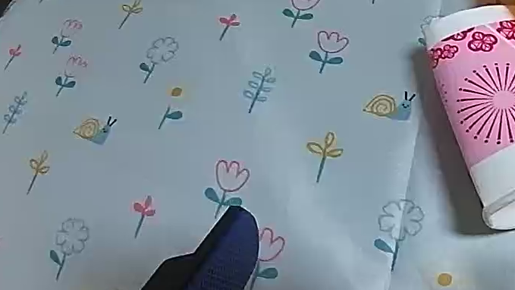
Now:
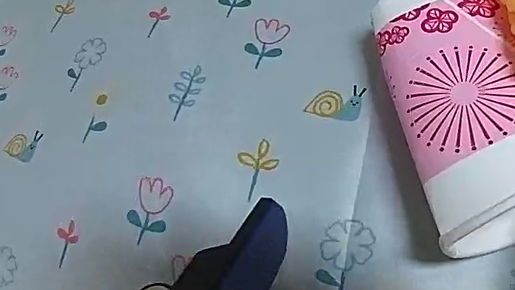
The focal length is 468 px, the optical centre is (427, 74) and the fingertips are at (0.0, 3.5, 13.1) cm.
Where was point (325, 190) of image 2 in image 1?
[380, 175]
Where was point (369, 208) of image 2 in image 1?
[419, 190]
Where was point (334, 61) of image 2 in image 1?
[388, 70]
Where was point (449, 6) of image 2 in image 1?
[489, 30]
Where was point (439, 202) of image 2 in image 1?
[482, 182]
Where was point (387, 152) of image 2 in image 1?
[434, 145]
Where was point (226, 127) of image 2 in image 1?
[294, 120]
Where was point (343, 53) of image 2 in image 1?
[395, 64]
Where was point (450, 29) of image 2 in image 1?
[491, 49]
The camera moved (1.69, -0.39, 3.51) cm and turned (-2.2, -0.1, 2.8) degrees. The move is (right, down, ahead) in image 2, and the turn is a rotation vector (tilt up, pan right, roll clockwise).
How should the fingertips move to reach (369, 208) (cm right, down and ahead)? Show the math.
Match in image 1: (419, 190)
Lens distortion: small
Corrected for the turn = (419, 190) rotated by (2.2, 0.1, -2.8) degrees = (425, 171)
Parallax in x = 425 - 369 = 56 px
Pixels from centre = 425 - 427 = -2 px
Depth = (focal length · move right - pixels from centre · move ahead) / parallax = (468 · 1.69 - (-2) · 3.51) / 56 = (790.92 - (-7.02)) / 56 = 797.94 / 56 = 14.2 cm
Right of the camera = (x - centre x) · depth / focal length = (369 - 427) · 14.2 / 468 = -1.8 cm
Down from the camera = (y - centre y) · depth / focal length = (208 - 74) · 14.2 / 468 = 4.1 cm
Offset = (right, down, depth) - fingertips = (-1.8, 4.1, 14.2) - (0.0, 3.5, 13.1) = (-1.8, 0.6, 1.1) cm
Between the fingers? maybe
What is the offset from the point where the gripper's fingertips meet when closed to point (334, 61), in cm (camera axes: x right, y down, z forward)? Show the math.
Match in image 1: (388, 70)
Lens distortion: small
Corrected for the turn = (388, 70) rotated by (2.2, 0.1, -2.8) degrees = (388, 54)
Parallax in x = 388 - 334 = 54 px
Pixels from centre = 388 - 427 = -39 px
Depth = (focal length · move right - pixels from centre · move ahead) / parallax = (468 · 1.69 - (-39) · 3.51) / 54 = (790.92 - (-136.89)) / 54 = 927.81 / 54 = 17.2 cm
Right of the camera = (x - centre x) · depth / focal length = (334 - 427) · 17.2 / 468 = -3.4 cm
Down from the camera = (y - centre y) · depth / focal length = (61 - 74) · 17.2 / 468 = -0.5 cm
Offset = (right, down, depth) - fingertips = (-3.4, -0.5, 17.2) - (0.0, 3.5, 13.1) = (-3.4, -4.0, 4.1) cm
Between the fingers? no
